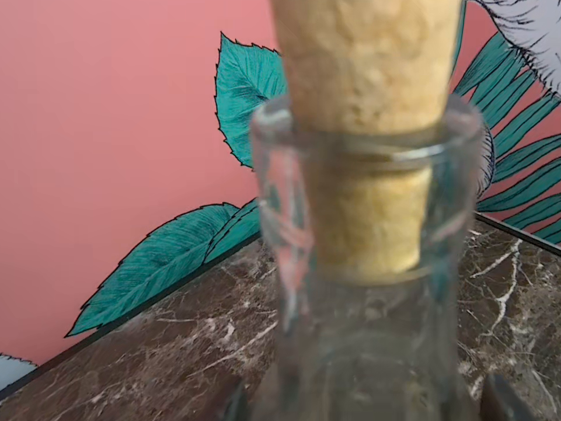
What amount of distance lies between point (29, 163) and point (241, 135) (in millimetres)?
235

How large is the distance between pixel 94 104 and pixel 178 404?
291 millimetres

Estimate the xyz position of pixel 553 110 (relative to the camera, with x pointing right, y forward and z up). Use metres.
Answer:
(0.388, 0.484, 0.133)

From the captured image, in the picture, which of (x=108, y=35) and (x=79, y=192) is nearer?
(x=108, y=35)

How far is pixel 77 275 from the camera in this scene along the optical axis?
0.50 meters

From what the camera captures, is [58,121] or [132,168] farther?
[132,168]

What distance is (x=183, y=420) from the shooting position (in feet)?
1.33

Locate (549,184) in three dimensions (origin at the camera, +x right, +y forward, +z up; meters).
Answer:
(0.413, 0.532, 0.035)

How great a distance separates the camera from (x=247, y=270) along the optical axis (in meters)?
0.55

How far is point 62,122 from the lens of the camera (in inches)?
17.11

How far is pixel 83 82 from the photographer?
1.413 feet

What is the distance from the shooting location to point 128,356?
47.4cm

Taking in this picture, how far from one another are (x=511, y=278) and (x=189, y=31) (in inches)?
19.30

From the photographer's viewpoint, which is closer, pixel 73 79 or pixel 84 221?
pixel 73 79

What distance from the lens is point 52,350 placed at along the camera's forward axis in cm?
51.7

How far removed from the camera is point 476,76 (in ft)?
1.83

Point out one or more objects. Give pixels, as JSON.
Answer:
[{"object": "cork", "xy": [368, 38]}]

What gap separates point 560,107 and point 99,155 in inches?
22.91
